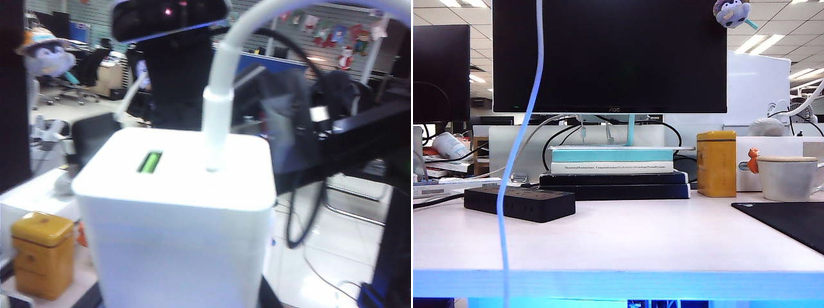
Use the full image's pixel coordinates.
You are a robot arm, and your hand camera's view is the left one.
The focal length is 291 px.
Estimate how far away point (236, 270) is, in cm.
6.9
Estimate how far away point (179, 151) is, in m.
0.07
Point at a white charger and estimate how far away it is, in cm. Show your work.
Location: (176, 217)
Edge pixels: (81, 217), (270, 217)
Size in the image = 270 − 81 = 189 px
True size ≈ 4.1 cm
Distance = focal length × true size ÷ size in the image = 291 × 4.1 ÷ 189 = 6.3 cm
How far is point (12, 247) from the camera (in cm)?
46.4
